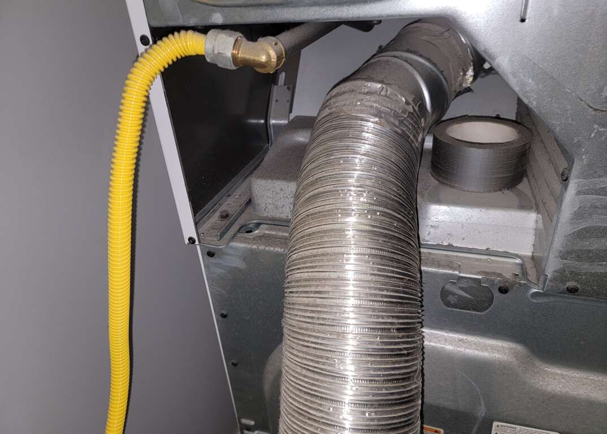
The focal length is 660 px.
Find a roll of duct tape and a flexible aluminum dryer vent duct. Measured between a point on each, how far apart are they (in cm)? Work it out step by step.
Roll of duct tape: at (480, 153), depth ≈ 72.2 cm
Flexible aluminum dryer vent duct: at (364, 242), depth ≈ 57.4 cm
Gap in the image plane ≈ 16.8 cm
Depth gap = 72.2 − 57.4 = 14.8 cm
Straight-line distance = √(gap in the image plane² + depth gap²) = √(16.8² + 14.8²) = 22.4 cm
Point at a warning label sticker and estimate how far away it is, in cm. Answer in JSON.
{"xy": [516, 429], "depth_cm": 74.4}
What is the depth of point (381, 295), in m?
0.573
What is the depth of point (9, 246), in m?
0.564
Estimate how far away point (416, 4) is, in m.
0.562
